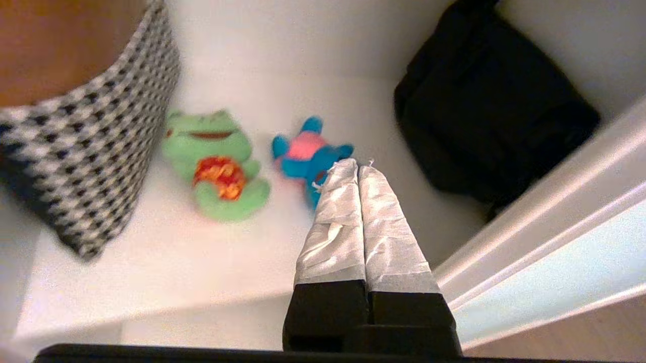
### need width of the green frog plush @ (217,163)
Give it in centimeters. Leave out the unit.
11.1

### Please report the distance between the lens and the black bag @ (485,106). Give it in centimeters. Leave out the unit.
59.0

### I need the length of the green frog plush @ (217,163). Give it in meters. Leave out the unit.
0.188

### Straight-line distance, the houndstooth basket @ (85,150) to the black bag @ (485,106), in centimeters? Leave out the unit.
59.9

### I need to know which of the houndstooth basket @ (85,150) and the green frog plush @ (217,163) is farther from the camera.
green frog plush

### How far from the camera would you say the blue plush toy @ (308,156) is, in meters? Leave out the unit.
0.520

